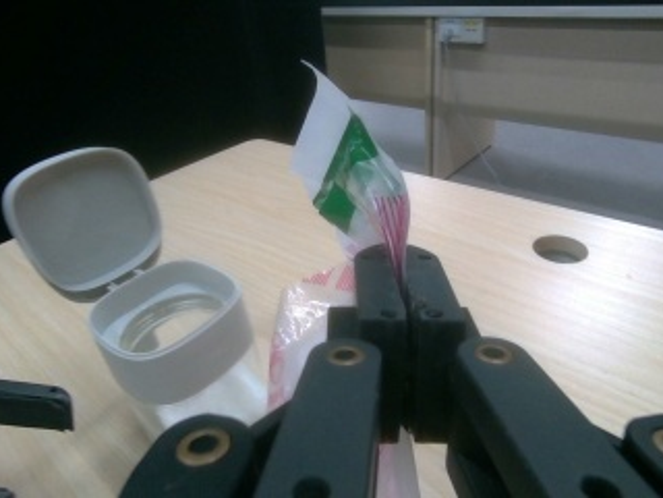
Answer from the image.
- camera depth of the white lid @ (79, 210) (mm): 249
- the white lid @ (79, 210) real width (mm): 76
